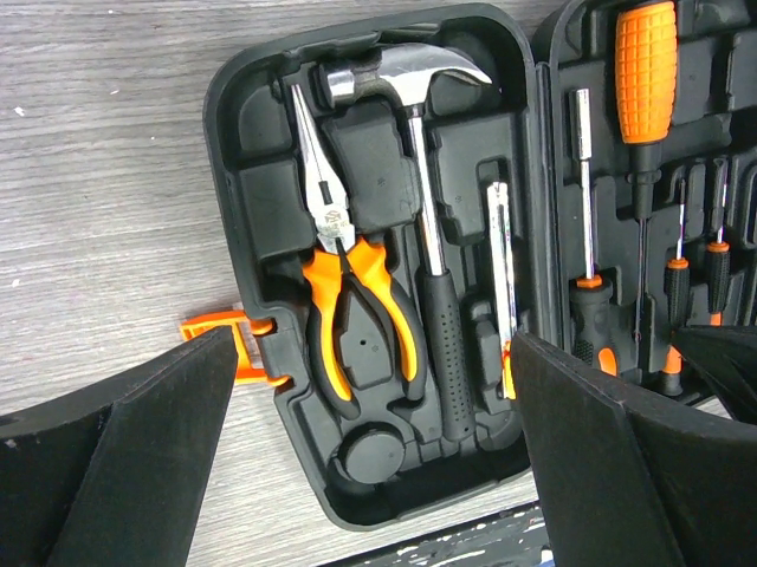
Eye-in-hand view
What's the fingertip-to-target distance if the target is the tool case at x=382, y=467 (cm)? It measures 14.5 centimetres.
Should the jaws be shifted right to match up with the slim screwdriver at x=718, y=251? Yes
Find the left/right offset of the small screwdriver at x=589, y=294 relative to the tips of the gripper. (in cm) Estimate: 11.7 centimetres right.
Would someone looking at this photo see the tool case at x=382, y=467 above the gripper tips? No.
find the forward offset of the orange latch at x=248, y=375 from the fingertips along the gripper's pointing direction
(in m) About 0.036 metres along the axis.
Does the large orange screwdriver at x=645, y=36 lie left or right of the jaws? My answer: right.
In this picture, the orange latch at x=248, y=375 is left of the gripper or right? The orange latch at x=248, y=375? left.
